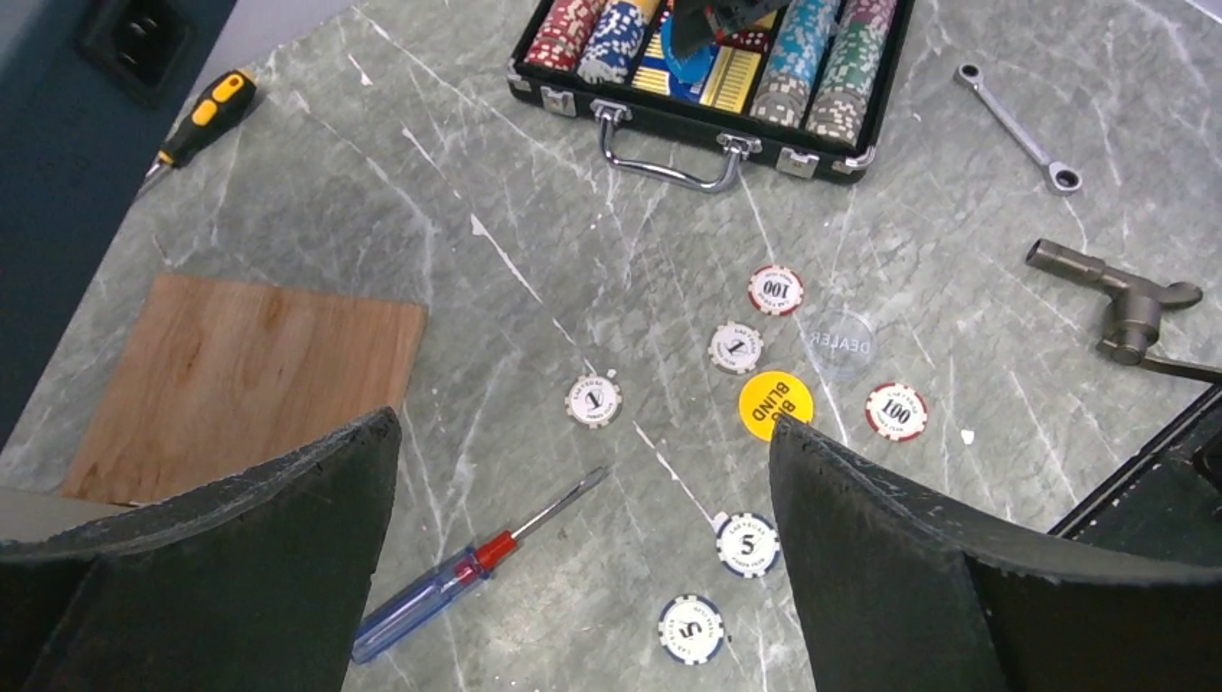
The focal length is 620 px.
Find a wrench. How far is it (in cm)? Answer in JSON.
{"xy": [1062, 179], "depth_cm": 47.5}
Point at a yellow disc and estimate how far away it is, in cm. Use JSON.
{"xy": [774, 395], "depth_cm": 42.8}
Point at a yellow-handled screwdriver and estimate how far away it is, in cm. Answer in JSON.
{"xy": [226, 100], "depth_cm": 52.9}
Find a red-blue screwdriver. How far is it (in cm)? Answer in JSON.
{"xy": [464, 570], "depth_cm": 39.0}
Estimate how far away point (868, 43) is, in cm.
47.6
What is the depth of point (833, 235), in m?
0.472
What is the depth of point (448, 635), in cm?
39.4
